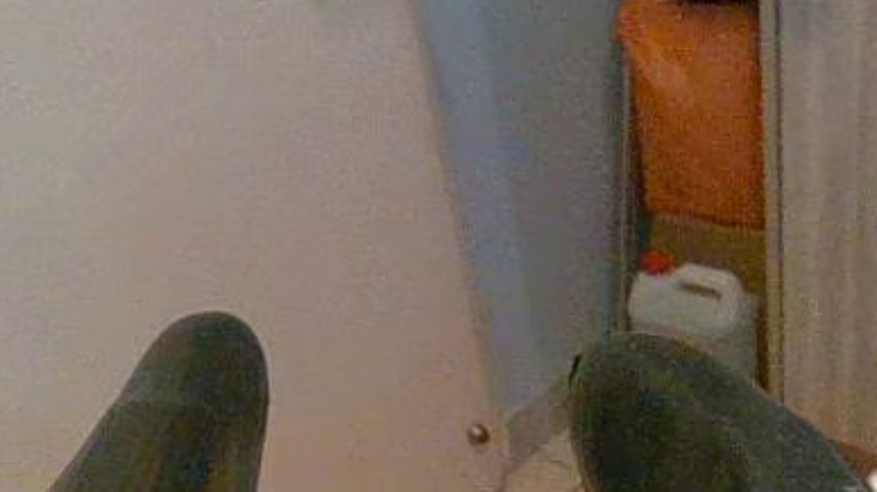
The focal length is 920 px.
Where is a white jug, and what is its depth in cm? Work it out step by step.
Location: (694, 318)
Opposite edges: (636, 281), (756, 333)
Size in the image = √((756 - 636)² + (333 - 281)²) = 131 px
Actual size ≈ 17.2 cm
Depth = focal length · actual size / size in the image = 920 · 17.2 / 131 = 120.8 cm
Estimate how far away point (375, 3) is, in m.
0.99
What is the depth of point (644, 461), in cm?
8.6
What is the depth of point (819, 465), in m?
0.07
